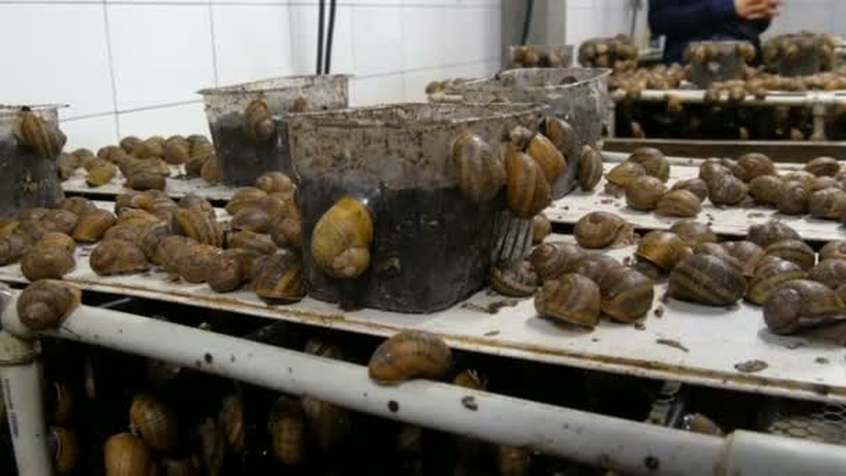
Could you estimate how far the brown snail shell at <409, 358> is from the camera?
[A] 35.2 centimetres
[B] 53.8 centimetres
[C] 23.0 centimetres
B
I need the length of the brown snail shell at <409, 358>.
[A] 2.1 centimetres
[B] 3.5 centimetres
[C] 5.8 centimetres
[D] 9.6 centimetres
B
